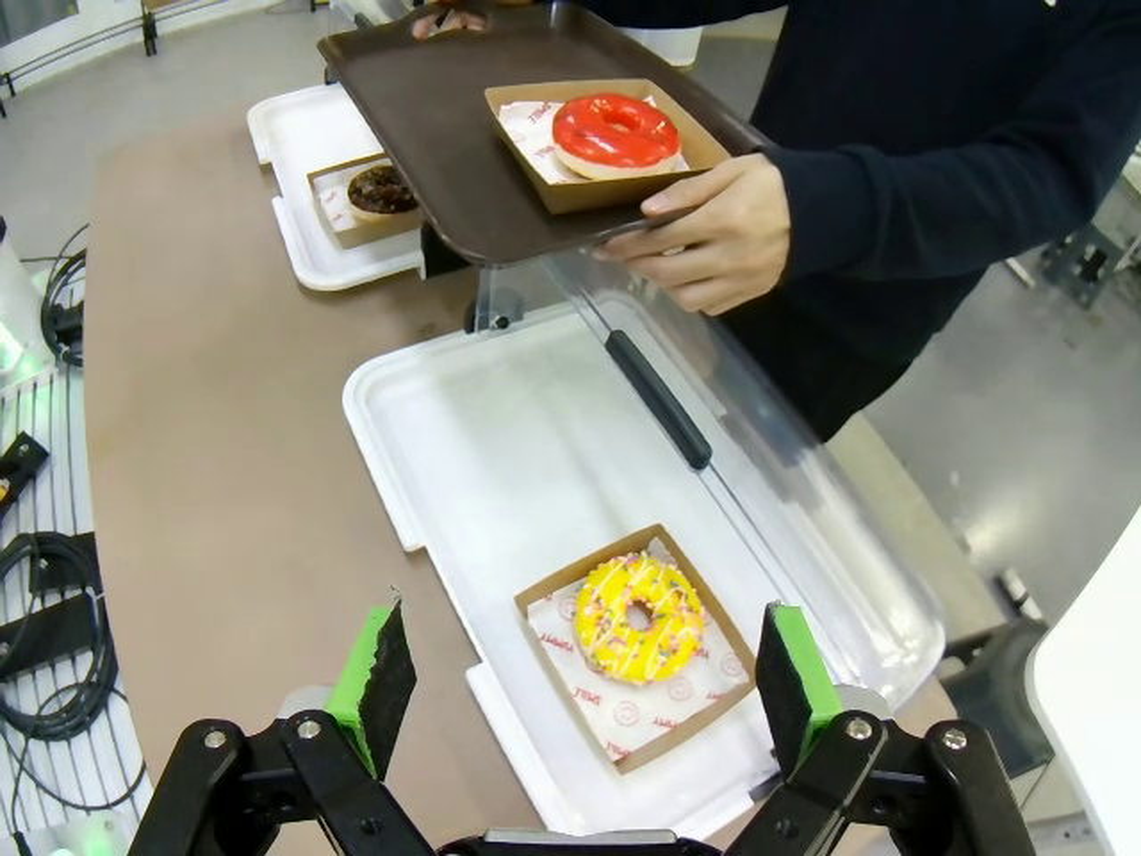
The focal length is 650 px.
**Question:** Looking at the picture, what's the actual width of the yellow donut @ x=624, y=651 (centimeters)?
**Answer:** 8.9 cm

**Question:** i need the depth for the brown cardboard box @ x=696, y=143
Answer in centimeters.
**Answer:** 44.1 cm

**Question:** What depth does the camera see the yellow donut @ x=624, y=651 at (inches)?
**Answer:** 16.8 in

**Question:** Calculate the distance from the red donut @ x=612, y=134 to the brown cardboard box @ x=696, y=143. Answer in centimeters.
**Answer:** 7.6 cm

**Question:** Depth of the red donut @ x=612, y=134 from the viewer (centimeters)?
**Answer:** 40.4 cm

